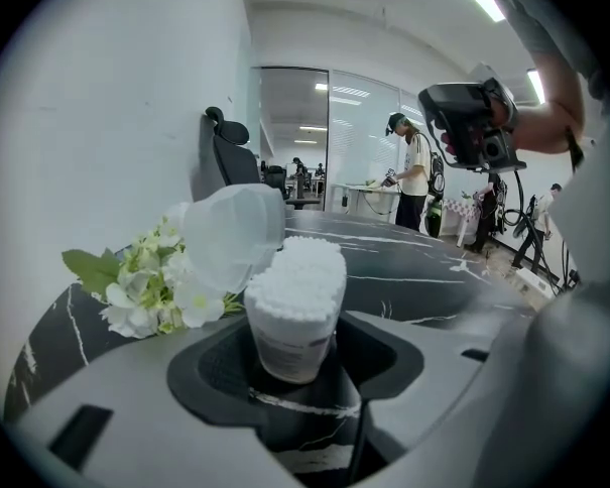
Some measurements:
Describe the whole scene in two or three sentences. A gripper is close to a tub packed with cotton swabs on a dark, marble-patterned table, with a translucent lid and some flowers beside it. Behind the table is an office-like room with a black chair, glass panels and several people. On the right, an arm reaches in with a dark handheld device.
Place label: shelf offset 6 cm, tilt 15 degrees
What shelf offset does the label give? 6 cm
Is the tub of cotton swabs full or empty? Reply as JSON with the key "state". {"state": "full"}
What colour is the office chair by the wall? Black
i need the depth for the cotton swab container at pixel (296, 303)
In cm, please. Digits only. 5.7
